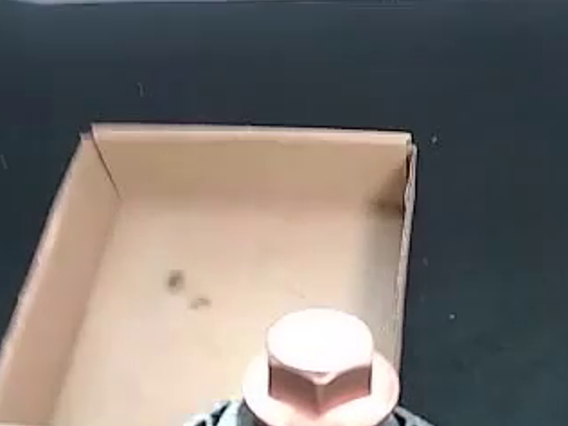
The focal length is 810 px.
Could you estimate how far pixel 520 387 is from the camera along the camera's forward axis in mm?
335

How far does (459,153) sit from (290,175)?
9.0 centimetres

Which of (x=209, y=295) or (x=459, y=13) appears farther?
(x=459, y=13)

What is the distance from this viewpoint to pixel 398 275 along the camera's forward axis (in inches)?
14.93

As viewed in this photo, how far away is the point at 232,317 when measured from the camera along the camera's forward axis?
380 mm

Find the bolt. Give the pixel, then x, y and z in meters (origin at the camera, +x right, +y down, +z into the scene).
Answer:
(328, 372), at (0.006, 0.021, 0.108)

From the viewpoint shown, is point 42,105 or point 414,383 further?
point 42,105

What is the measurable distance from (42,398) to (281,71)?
0.230 metres

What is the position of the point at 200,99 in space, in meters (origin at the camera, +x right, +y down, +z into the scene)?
(-0.047, -0.064, 0.478)

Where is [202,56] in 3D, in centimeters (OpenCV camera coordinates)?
(-4.8, -9.2, 50.1)

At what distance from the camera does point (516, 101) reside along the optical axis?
0.437 m

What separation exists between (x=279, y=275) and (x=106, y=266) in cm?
8.7

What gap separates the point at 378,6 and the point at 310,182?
15.3 cm

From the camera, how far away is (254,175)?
408 millimetres

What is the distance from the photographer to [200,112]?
1.548 ft

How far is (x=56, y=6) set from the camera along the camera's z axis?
555 millimetres

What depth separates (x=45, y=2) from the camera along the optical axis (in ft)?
1.831
